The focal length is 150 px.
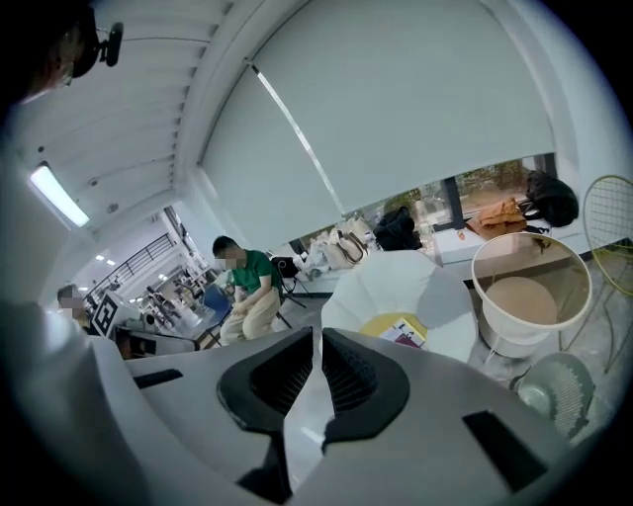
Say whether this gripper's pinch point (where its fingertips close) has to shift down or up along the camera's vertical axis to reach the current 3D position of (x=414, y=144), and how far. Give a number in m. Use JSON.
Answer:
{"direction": "up", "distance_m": 0.733}

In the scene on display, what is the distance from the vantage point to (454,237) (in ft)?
2.627

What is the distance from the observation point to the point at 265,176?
136.8cm

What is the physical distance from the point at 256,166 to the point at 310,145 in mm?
671

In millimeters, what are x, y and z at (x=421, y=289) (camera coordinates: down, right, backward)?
(170, 534, -678)

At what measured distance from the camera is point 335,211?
124.0 centimetres

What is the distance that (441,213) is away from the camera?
953 millimetres

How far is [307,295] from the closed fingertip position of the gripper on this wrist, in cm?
179.8

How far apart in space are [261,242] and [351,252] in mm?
1342

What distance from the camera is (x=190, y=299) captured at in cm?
330.9

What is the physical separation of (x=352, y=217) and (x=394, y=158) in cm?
76.9

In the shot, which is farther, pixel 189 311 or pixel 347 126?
pixel 189 311

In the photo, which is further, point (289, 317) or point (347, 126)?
point (289, 317)

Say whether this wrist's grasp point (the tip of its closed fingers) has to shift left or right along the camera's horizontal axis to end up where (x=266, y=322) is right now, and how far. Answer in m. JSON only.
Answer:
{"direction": "left", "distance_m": 0.383}

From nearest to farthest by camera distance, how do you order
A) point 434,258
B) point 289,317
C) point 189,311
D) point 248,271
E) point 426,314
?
point 426,314 → point 434,258 → point 248,271 → point 289,317 → point 189,311

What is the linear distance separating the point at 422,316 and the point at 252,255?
1.333m

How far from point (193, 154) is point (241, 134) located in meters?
1.118

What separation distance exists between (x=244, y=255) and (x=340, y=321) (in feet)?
3.174

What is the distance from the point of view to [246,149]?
4.197ft

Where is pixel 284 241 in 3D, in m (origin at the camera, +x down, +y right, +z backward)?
(-0.176, -0.411, -1.772)

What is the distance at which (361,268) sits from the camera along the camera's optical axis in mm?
946

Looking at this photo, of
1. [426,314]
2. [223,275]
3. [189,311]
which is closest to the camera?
[426,314]

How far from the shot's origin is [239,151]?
1332 mm

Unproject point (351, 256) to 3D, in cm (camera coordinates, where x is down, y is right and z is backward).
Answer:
(0.2, 27.6, -123.0)

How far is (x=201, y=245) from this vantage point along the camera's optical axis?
2945mm

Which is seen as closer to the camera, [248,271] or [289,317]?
[248,271]

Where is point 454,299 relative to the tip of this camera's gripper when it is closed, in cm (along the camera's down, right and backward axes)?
(13.9, 60.5, -40.5)
